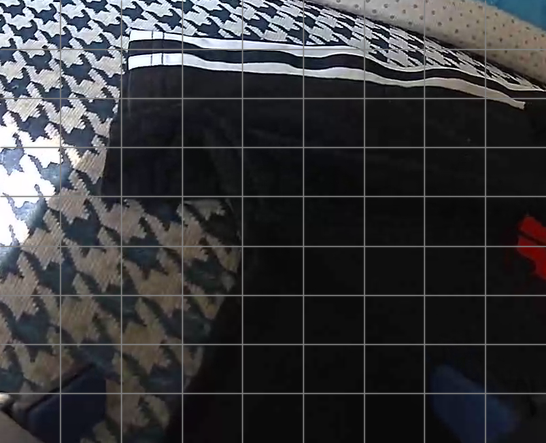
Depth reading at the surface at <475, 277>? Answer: 19 centimetres
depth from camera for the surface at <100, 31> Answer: 26 centimetres
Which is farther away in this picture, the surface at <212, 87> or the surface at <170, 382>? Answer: the surface at <212, 87>
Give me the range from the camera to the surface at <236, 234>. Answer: 19 centimetres
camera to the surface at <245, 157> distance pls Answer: 20 centimetres
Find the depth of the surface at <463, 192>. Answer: 22 centimetres
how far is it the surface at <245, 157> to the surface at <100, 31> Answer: 13 centimetres
